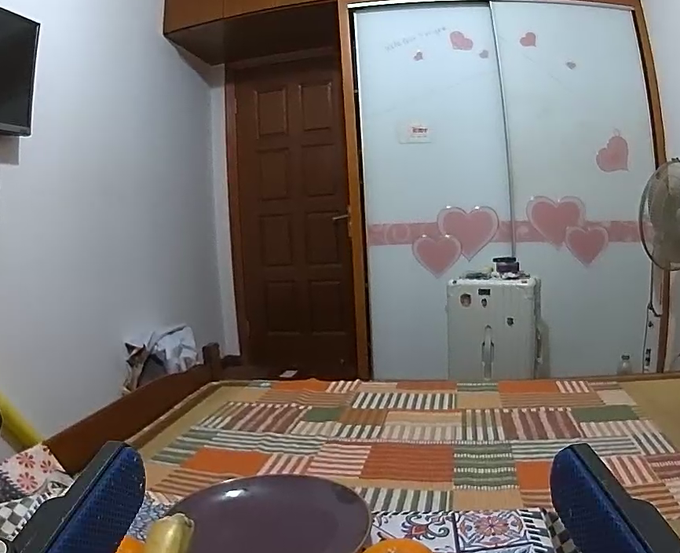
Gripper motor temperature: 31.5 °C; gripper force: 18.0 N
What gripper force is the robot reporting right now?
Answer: 18.0 N
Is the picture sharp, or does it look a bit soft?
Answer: It looks a bit soft and grainy, though the main objects are still easy to make out.
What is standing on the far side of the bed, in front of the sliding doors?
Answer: A white suitcase
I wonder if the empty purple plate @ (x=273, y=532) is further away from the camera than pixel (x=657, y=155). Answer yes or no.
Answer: No.
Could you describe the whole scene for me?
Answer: This is a bedroom seen from over a bed with a colourful patchwork-style cover, with a dark plate and some produce near the camera. Behind the bed are a brown wooden door and frosted sliding doors decorated with pink hearts. A fan stands on the right and part of a dark screen hangs on the left wall.
